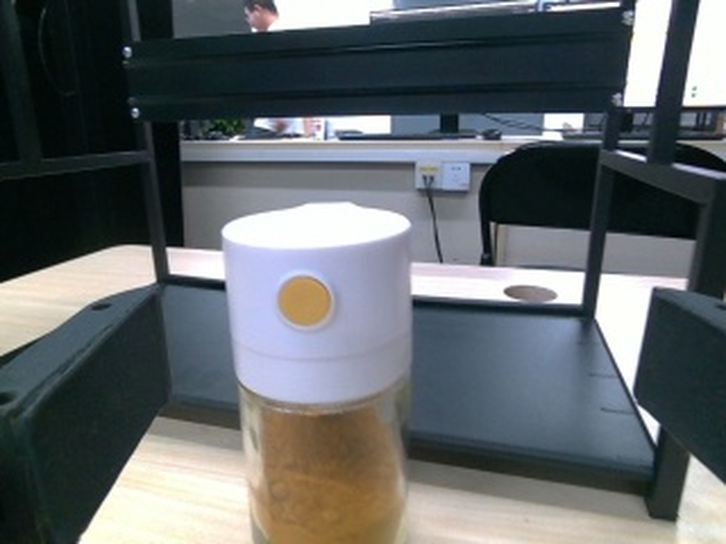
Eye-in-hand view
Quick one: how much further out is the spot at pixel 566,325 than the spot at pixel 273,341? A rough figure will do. My estimate is 26 cm.
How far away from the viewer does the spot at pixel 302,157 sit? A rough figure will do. The camera is 171 cm from the spot at pixel 302,157.
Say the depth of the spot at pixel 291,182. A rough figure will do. I'd say 176 cm.
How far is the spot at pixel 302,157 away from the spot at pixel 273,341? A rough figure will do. ~162 cm
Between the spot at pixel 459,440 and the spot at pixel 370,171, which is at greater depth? My answer is the spot at pixel 370,171.
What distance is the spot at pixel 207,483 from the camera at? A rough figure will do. The depth is 26 cm.
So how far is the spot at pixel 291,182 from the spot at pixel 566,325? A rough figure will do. Estimated: 146 cm.
